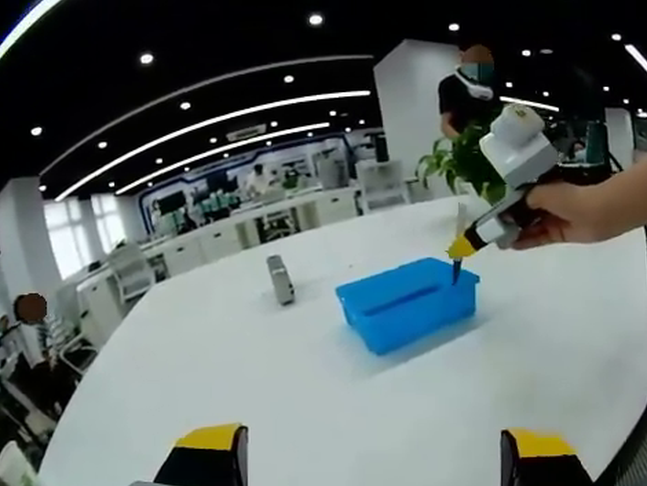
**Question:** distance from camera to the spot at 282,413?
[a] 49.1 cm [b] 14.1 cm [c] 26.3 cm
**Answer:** c

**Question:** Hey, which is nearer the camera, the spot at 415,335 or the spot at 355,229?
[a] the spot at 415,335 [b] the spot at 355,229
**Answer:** a

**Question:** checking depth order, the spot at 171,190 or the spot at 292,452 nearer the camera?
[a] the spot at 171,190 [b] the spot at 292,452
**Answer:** b

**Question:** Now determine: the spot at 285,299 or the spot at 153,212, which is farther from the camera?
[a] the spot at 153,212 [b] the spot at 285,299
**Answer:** a

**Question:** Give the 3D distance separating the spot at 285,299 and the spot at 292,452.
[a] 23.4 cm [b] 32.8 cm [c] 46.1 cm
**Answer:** b

